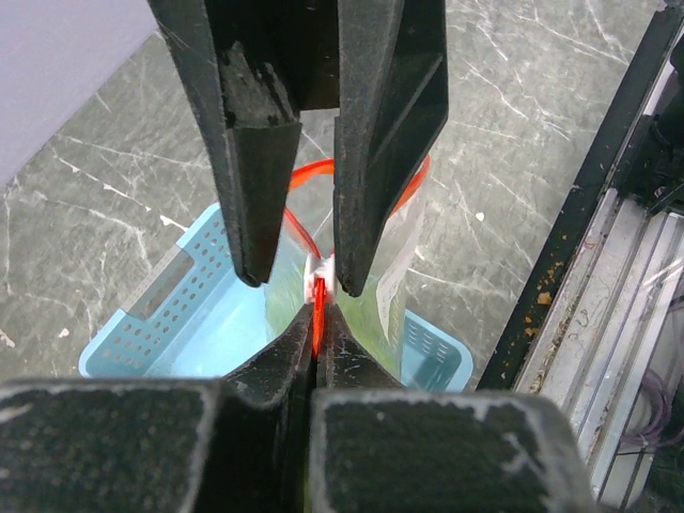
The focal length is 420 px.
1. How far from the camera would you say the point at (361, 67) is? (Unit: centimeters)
9.9 cm
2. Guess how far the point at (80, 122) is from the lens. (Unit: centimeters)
64.2 cm
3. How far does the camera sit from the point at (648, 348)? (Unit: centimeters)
37.8 cm
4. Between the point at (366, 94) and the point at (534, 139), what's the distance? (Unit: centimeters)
46.2 cm
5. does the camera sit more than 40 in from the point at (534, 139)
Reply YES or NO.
NO
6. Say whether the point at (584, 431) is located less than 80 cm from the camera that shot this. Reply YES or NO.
YES
